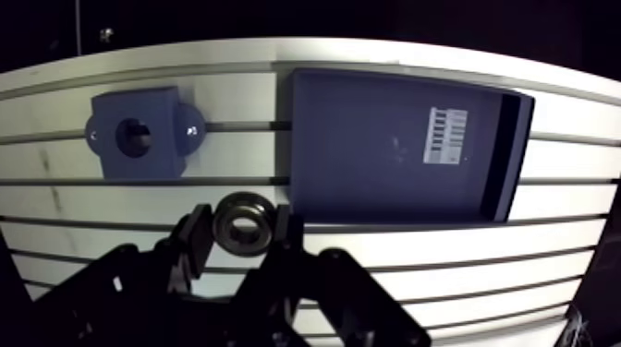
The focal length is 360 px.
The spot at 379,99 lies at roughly 28.0 centimeters from the camera.
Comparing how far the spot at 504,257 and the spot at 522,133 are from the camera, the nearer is the spot at 522,133.
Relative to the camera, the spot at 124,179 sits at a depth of 28.0 centimeters.
